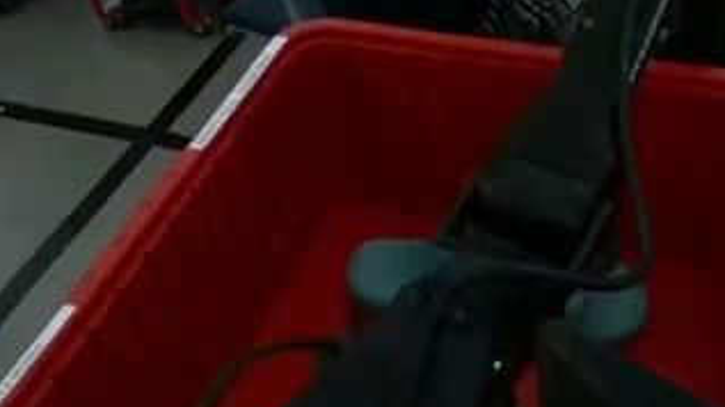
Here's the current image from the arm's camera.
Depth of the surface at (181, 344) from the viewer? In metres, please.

0.550 m

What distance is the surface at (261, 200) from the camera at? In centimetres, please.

63.5 cm

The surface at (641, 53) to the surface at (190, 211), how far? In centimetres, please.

31.8 cm

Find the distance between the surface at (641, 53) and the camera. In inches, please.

15.8 in

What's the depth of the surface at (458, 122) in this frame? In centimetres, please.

66.8 cm

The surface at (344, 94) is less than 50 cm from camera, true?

no

